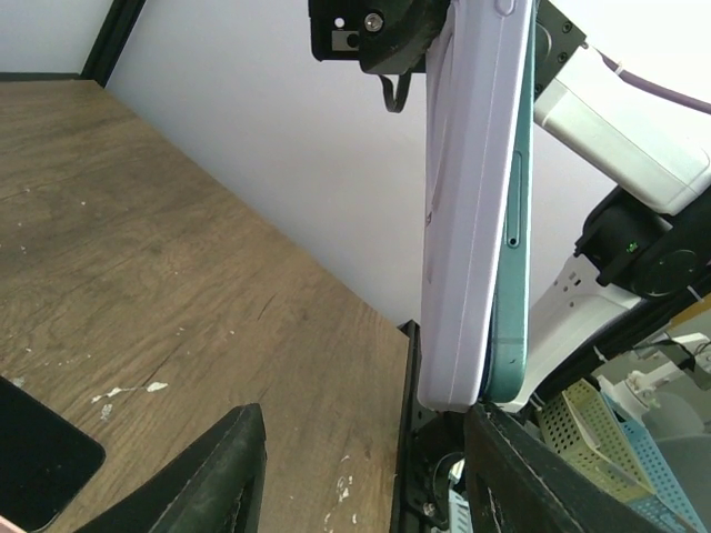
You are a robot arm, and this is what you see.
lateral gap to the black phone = 22.0 cm to the left.
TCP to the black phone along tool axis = 14.9 cm.
